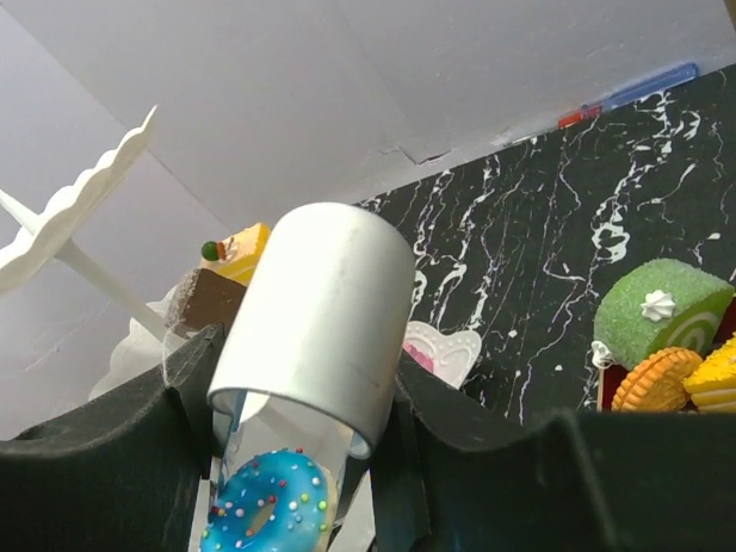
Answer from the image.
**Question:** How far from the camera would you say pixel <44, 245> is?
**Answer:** It's 23.6 centimetres away.

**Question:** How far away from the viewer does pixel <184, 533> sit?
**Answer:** 10.0 centimetres or so.

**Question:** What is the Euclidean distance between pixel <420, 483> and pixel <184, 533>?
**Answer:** Approximately 5.4 centimetres.

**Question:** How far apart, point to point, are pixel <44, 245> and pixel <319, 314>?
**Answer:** Around 20.6 centimetres, point to point.

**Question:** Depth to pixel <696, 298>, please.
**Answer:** Around 25.5 centimetres.

